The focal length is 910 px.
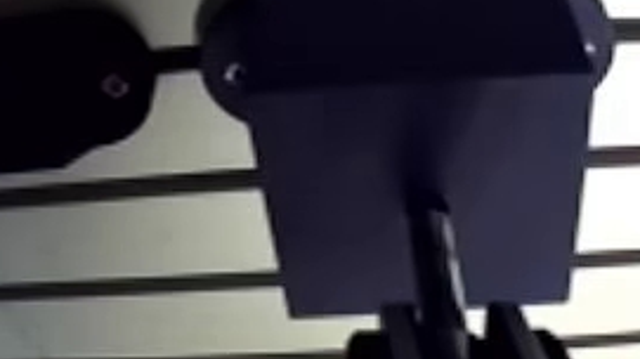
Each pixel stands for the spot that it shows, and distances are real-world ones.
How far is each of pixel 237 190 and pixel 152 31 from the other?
2.65 inches

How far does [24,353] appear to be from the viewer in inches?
14.55

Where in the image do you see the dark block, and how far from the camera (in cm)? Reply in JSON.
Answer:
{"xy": [416, 55], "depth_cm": 19.3}

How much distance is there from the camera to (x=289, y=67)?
0.636 feet

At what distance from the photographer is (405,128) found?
0.195m

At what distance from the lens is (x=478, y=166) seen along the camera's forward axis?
20.1 centimetres

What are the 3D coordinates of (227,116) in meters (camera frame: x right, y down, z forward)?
(-0.029, -0.020, 0.283)

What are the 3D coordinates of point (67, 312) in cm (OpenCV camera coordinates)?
(-10.1, 5.3, 35.0)

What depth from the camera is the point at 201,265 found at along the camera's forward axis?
12.98 inches

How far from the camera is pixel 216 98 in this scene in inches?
10.43

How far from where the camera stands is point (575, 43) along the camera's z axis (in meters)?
0.190

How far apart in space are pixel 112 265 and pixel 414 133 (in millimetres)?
172

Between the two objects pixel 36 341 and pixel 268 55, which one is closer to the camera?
pixel 268 55

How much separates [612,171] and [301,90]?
0.147 m

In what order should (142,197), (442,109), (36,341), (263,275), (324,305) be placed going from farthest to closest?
(36,341)
(263,275)
(142,197)
(324,305)
(442,109)

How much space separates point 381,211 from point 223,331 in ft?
0.537

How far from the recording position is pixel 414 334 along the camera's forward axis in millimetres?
161

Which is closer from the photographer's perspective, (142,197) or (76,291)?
(142,197)
